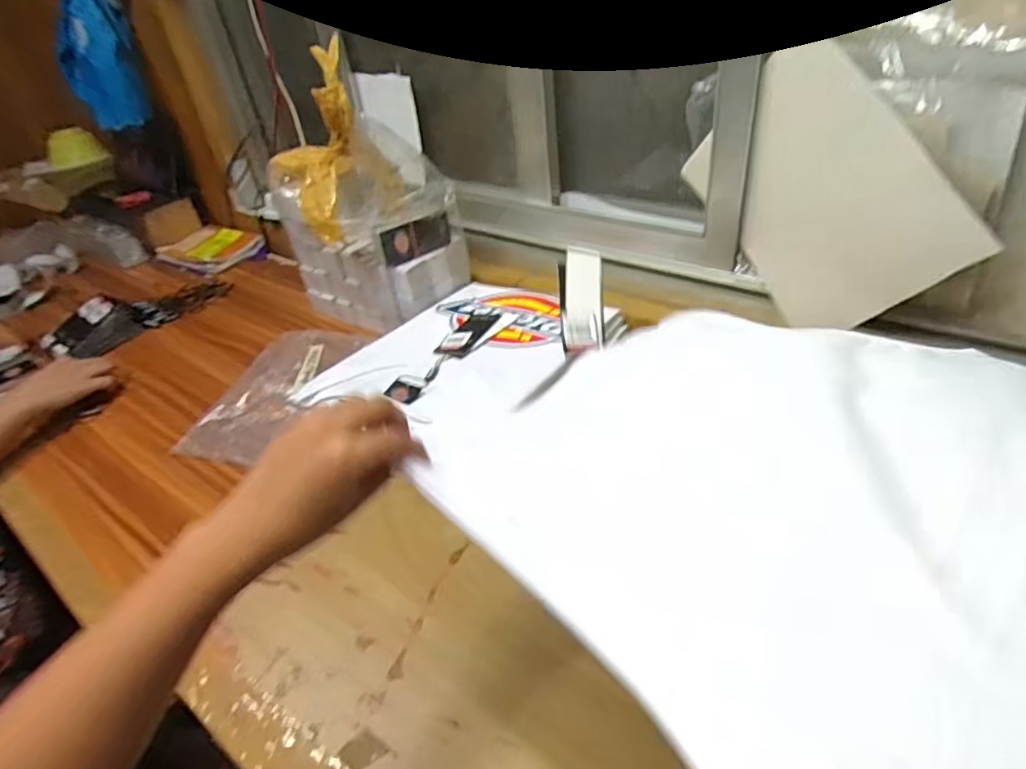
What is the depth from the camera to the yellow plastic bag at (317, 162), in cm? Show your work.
Edges: (338, 35), (313, 232)
Real size across the view ≈ 26.4 cm
Size in the image = √((338 - 313)² + (232 - 35)²) = 199 px
Focal length ≈ 590 px
Distance from the camera = focal length × real size / size in the image = 590 × 26.4 / 199 = 78.3 cm
